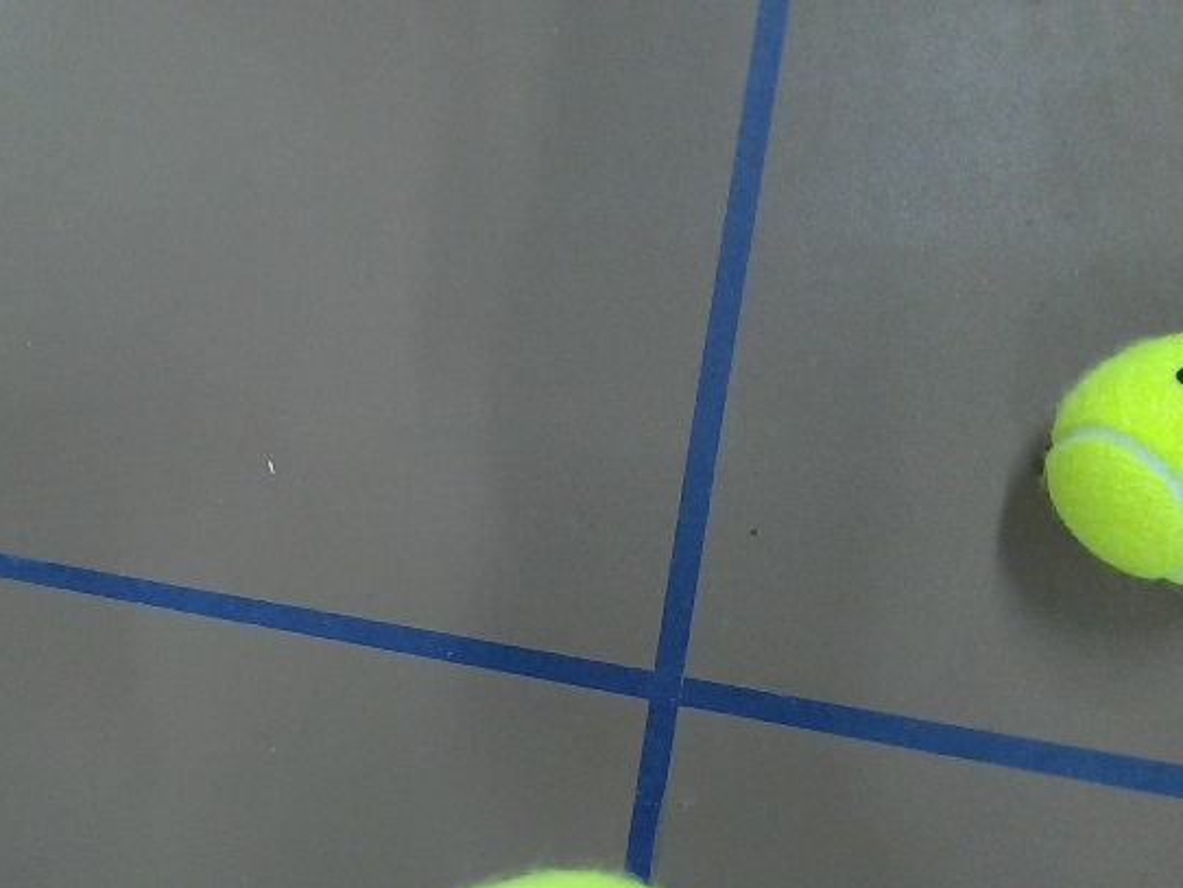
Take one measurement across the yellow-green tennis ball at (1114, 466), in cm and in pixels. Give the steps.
Physical size ≈ 5.8 cm
Edge pixels: (1114, 356), (1114, 566)
Size in pixels = 566 - 356 = 210 px
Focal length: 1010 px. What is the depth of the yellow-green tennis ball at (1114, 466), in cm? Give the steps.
Distance = focal length × physical size / size in pixels = 1010 × 5.8 / 210 = 27.9 cm
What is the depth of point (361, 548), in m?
0.377
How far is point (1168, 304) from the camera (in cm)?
31.0
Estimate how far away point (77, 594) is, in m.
0.409
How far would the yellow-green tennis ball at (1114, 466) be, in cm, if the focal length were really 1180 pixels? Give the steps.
Distance = focal length × physical size / size in pixels = 1180 × 5.8 / 210 = 32.6 cm
